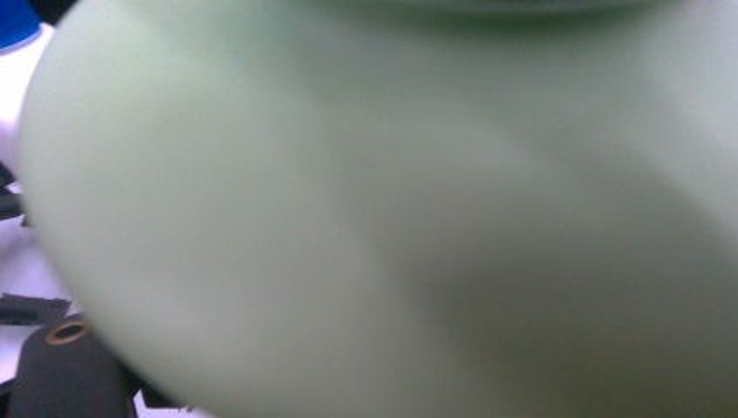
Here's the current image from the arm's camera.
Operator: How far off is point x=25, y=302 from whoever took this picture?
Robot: ~263 millimeters
